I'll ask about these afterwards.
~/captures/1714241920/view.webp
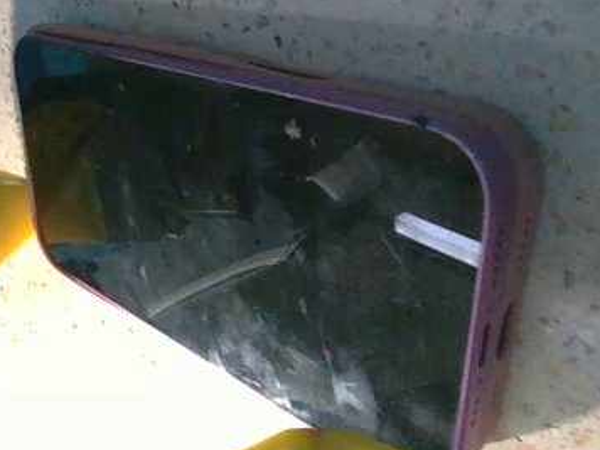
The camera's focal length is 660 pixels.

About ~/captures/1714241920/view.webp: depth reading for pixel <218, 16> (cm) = 14.8
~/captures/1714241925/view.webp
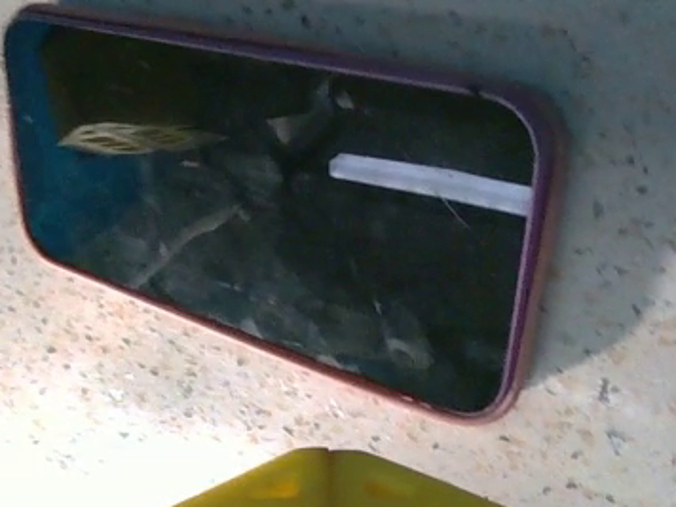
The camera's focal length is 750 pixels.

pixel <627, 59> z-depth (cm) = 13.4
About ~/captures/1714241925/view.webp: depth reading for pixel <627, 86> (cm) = 13.5
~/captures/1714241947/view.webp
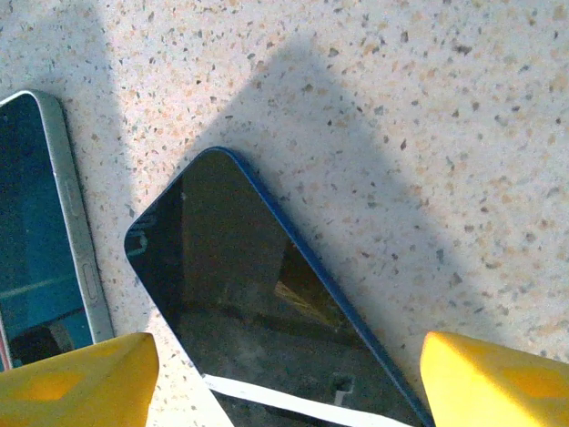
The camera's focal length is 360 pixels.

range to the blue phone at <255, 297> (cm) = 13.5
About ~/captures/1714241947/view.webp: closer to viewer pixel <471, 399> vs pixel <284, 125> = pixel <471, 399>
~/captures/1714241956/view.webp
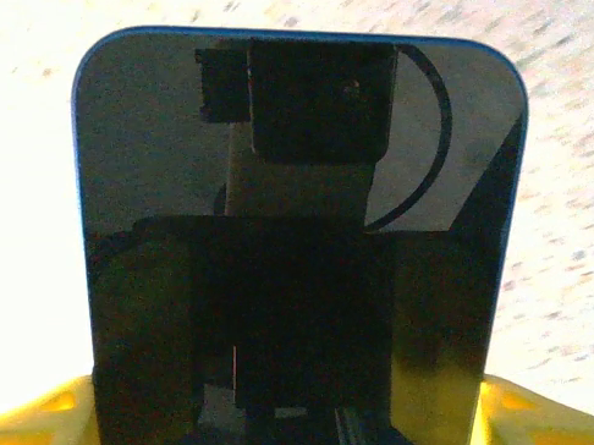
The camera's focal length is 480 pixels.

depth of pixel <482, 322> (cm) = 8.7
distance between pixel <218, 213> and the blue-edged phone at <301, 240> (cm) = 1.5
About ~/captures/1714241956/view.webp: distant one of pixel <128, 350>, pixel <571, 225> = pixel <571, 225>
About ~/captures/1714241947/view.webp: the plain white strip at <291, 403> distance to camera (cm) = 13.3
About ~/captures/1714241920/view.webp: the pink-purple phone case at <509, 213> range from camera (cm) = 10.1
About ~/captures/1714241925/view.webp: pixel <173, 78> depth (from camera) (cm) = 17.3
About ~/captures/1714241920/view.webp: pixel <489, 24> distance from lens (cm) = 10.8
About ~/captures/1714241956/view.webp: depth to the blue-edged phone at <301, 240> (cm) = 8.2
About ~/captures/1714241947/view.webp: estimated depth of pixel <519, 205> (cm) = 10.6
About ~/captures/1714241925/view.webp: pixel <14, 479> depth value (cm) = 27.7
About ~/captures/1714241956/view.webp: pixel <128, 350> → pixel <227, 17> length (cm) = 11.7
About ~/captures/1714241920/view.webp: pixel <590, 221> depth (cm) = 10.6
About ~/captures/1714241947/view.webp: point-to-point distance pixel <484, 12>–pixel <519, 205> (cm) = 5.9
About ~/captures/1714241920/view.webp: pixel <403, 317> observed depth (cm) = 11.6
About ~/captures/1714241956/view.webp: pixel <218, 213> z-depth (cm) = 8.0
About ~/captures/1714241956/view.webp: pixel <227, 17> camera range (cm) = 15.8
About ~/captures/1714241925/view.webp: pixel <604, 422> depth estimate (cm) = 15.6
